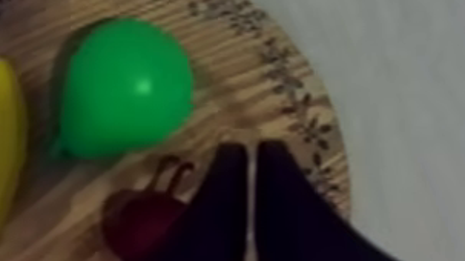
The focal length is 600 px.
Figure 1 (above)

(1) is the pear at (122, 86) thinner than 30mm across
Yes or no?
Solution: No
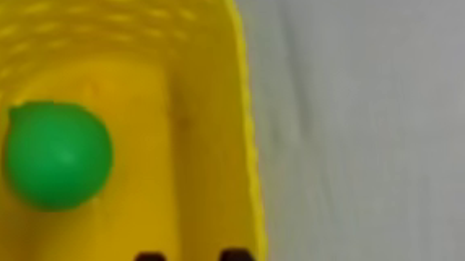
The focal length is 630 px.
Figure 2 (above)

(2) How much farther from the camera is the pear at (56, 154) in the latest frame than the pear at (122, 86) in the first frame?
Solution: 66mm
